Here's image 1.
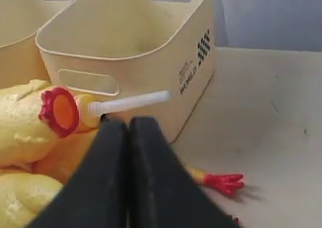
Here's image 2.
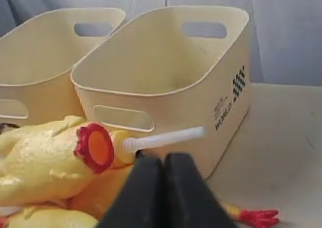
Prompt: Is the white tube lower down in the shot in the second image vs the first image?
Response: yes

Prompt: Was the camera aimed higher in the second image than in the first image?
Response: yes

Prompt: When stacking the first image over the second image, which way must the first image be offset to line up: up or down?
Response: down

